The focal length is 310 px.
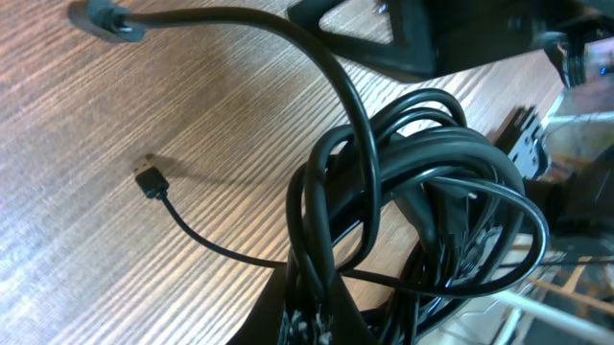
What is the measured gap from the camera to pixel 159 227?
0.708 feet

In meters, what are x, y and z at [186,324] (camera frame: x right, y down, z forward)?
(-0.091, 0.114, 0.232)

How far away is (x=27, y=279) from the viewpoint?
0.598 feet

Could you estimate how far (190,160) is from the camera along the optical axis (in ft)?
0.73

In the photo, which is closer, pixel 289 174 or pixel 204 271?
pixel 204 271

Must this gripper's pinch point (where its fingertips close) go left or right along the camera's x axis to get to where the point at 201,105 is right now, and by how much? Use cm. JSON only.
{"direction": "left", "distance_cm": 7.4}

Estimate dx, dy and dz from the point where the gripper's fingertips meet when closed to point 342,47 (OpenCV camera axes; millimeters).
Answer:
(17, -89, 41)

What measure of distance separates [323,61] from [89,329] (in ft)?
0.74

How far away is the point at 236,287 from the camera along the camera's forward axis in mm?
249

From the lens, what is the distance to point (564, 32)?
118 millimetres

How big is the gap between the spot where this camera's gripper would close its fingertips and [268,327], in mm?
36

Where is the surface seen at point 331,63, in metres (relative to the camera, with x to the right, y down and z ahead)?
(0.007, -0.033, 0.093)

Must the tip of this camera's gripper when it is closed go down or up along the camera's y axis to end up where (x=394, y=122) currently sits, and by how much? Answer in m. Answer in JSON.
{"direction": "up", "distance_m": 0.051}

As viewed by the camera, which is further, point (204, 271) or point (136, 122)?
point (204, 271)

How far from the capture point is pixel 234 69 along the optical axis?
23.0 centimetres

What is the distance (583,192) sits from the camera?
0.29m

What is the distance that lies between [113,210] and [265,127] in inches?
4.71

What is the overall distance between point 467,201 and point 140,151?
0.19 meters

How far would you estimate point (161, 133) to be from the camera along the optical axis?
210 millimetres

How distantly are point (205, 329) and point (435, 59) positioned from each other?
24.4 centimetres

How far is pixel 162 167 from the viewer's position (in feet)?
0.70

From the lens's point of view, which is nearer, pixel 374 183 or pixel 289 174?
pixel 374 183

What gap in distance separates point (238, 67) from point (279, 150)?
71mm

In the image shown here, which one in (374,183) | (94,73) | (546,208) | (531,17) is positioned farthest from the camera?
(546,208)

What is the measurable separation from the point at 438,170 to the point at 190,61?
0.18 meters

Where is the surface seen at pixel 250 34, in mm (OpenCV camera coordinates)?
(-43, -105, 233)

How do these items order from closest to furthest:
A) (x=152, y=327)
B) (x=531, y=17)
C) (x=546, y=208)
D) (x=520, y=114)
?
(x=531, y=17)
(x=152, y=327)
(x=546, y=208)
(x=520, y=114)
